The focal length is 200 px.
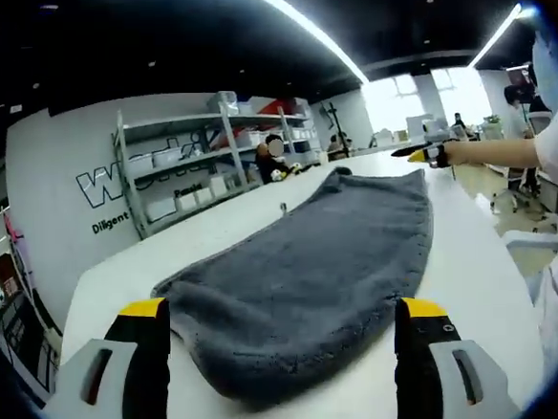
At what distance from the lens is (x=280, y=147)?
247.2cm

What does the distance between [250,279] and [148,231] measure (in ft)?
6.487

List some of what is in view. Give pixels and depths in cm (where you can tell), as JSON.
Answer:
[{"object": "grey towel", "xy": [315, 271], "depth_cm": 22.5}, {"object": "white table", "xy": [210, 233]}]

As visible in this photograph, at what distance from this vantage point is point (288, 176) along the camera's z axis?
5.421 feet

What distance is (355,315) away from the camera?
129mm

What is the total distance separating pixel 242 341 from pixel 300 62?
175.69 inches

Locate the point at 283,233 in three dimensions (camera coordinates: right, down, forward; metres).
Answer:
(0.008, 0.045, 0.373)

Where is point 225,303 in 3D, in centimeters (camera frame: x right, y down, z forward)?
(-5.4, 9.6, 18.7)

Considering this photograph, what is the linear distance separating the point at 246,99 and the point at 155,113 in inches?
85.80

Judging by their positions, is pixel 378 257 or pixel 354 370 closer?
pixel 354 370

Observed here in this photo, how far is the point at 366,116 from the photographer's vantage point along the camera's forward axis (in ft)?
17.005

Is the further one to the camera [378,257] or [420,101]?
[420,101]

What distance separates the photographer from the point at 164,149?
8.081ft

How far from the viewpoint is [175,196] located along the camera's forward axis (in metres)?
2.581

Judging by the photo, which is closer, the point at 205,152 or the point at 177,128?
the point at 177,128

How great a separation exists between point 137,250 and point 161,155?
6.298 ft

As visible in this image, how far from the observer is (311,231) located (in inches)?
13.48

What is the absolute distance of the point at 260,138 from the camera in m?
3.218
